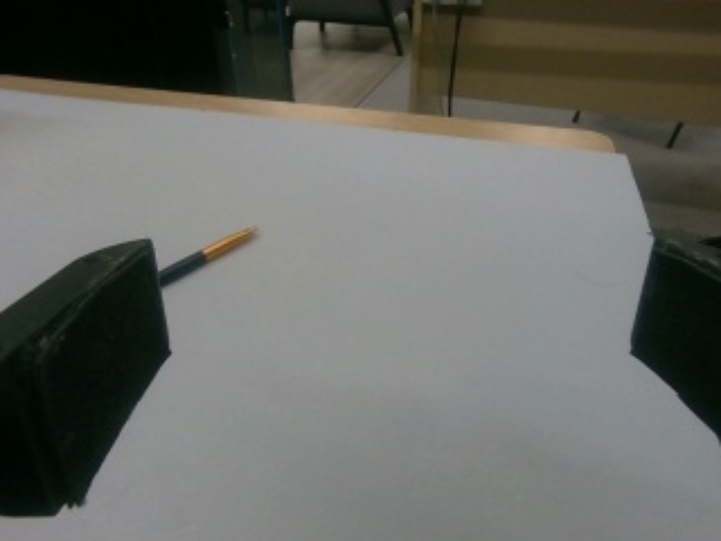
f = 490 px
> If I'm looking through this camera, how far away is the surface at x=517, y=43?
The range from the camera to the surface at x=517, y=43 is 144.5cm.
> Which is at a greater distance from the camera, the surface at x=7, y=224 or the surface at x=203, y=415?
Of the pair the surface at x=7, y=224 and the surface at x=203, y=415, the one farther out is the surface at x=7, y=224.
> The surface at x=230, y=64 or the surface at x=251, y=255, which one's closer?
When the surface at x=251, y=255 and the surface at x=230, y=64 are compared by distance to the camera, the closer is the surface at x=251, y=255.
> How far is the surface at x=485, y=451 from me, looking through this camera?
Judging by eye, the surface at x=485, y=451 is 19.1cm from the camera.
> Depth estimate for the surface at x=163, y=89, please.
Measured from the camera, the surface at x=163, y=89 is 148.6cm away.
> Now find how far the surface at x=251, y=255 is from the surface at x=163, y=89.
The surface at x=163, y=89 and the surface at x=251, y=255 sit about 140.9cm from each other.
